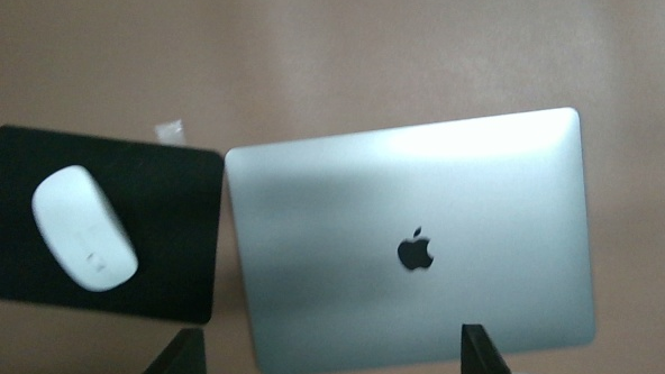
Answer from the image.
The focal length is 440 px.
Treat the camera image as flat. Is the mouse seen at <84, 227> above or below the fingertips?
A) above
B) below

A

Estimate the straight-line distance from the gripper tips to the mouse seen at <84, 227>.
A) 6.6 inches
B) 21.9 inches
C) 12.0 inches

C

